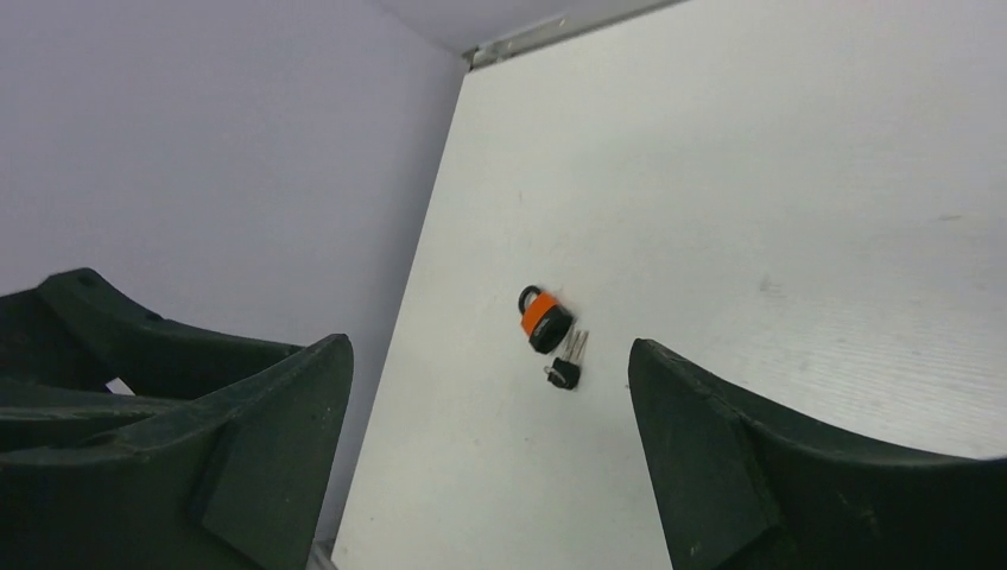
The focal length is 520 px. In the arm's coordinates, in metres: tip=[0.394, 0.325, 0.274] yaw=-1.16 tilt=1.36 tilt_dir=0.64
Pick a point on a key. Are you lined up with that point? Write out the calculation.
Key: at (564, 371)
Going straight down, the gripper lands at: (807, 424)
Offset right in the image ~ -0.181 m
Offset up in the image ~ 0.063 m
Image right, in the arm's axes = (cos(yaw), sin(yaw)) = (cos(-1.16), sin(-1.16)) = (0.399, -0.917)
Image up, in the arm's axes = (-sin(yaw), cos(yaw)) = (0.917, 0.399)
Move = offset right * image right + offset up * image up = -0.181 * (0.399, -0.917) + 0.063 * (0.917, 0.399) = (-0.014, 0.191) m
Goal = tip + move = (0.394, 0.325) + (-0.014, 0.191) = (0.380, 0.516) m
Length of the move = sqrt((-0.014)**2 + 0.191**2) = 0.192 m
Lined up (within 0.02 m)? 0.192 >= 0.02, so no
